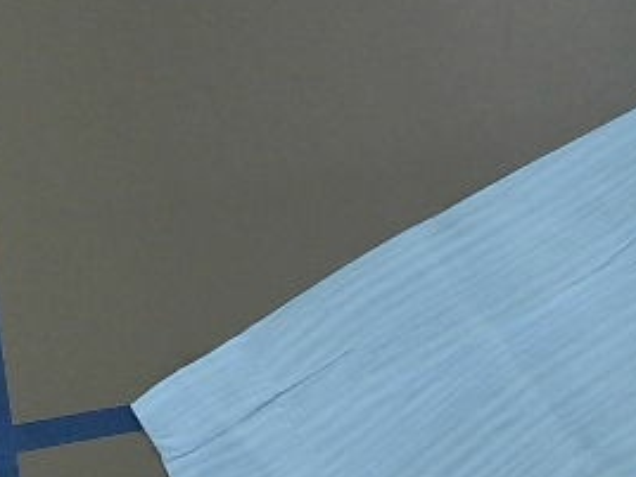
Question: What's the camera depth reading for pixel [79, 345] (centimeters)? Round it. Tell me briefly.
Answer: Roughly 39cm from the viewpoint.

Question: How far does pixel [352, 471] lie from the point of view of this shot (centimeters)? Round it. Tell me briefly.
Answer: 40cm.

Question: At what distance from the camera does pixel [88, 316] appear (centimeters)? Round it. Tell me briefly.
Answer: Roughly 40cm from the viewpoint.

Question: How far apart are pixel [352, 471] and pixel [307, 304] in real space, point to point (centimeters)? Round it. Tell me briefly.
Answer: Just about 6cm.

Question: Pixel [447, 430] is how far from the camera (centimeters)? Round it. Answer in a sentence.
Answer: Its depth is about 41cm.

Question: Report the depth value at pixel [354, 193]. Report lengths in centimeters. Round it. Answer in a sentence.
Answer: Pixel [354, 193] sits about 43cm away.

